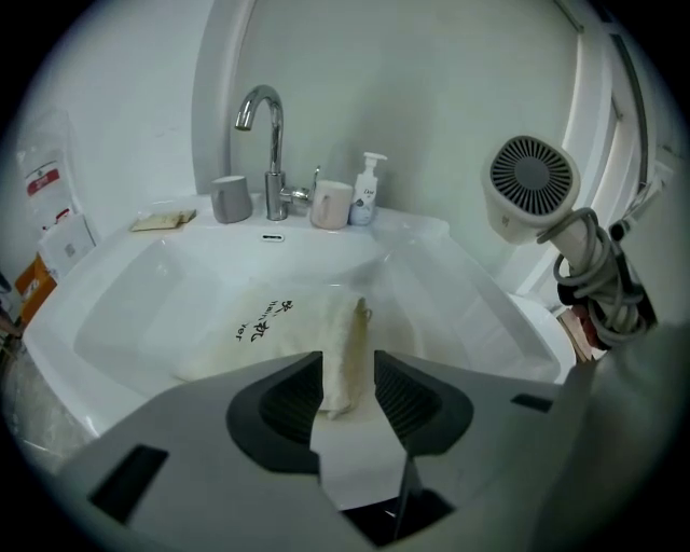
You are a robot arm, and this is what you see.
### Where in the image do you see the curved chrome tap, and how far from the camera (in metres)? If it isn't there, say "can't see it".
(276, 162), 0.281 meters

